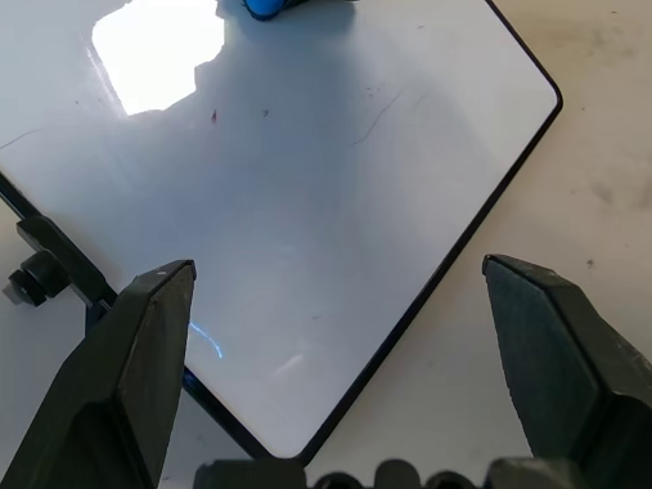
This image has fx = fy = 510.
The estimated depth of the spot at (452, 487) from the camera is 0.059m.
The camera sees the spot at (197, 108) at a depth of 0.211m.
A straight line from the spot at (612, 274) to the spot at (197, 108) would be 0.206m long.
